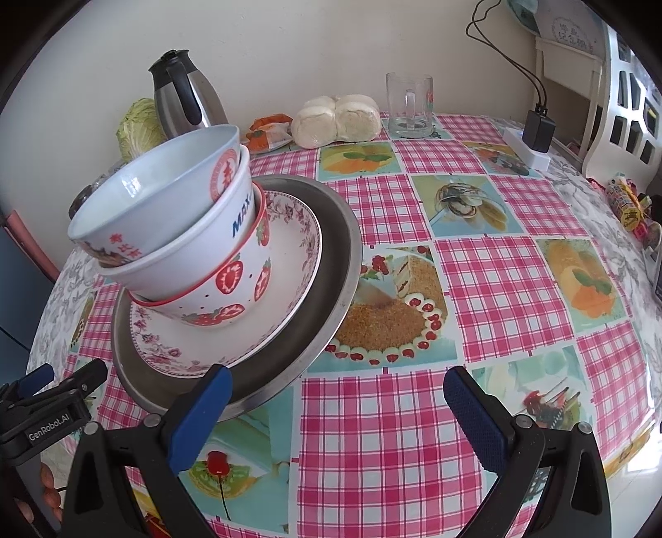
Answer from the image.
The extra depth of the metal plate at [335, 248] over the white bowl at [198, 240] is 0.07 m.
Looking through the camera, the floral plate at [289, 265] is about 0.19 m away.
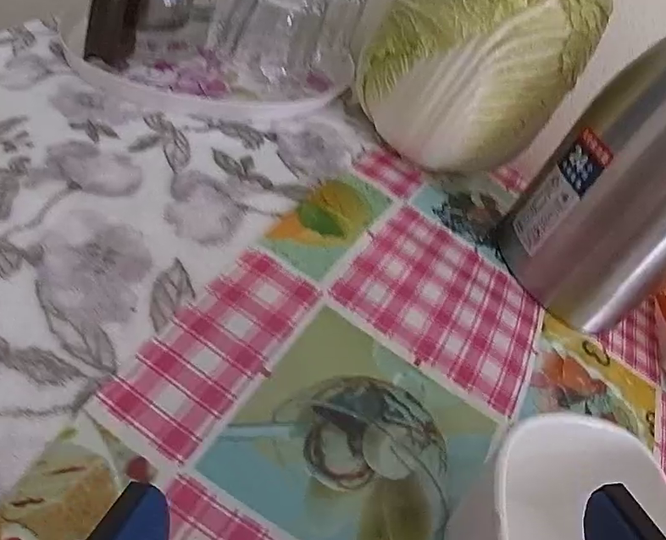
The extra depth of the surface at [530, 7] over the surface at [182, 500] is 0.10 m.
Looking through the camera, the surface at [510, 274] is about 0.36 m away.
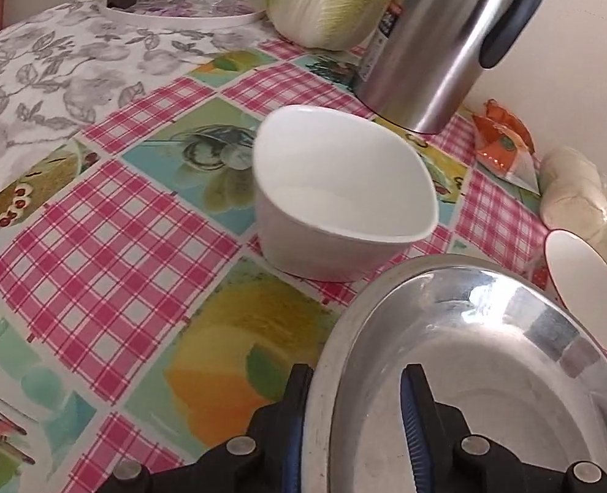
The extra depth of the steel thermos jug at [455, 22] over the round steel plate at [480, 409] is 0.13 m.
Looking through the camera, the plain white bowl at [339, 200] is about 0.27 m away.
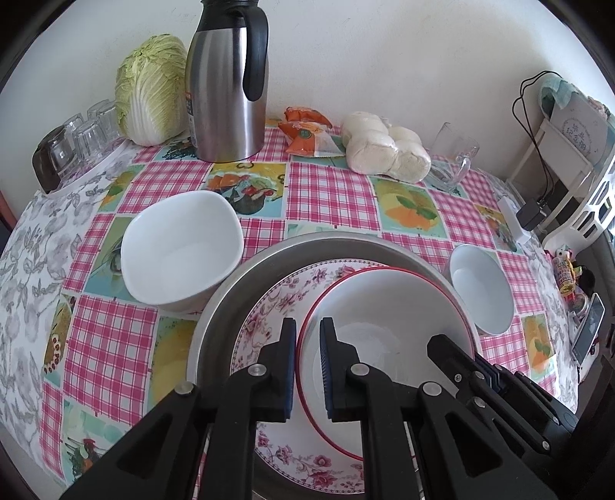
The extra depth of the surface at [263, 306] over the surface at [442, 419] is 0.11 m.
Looking through the camera, the steel thermos at [227, 96] is about 0.24 m away.
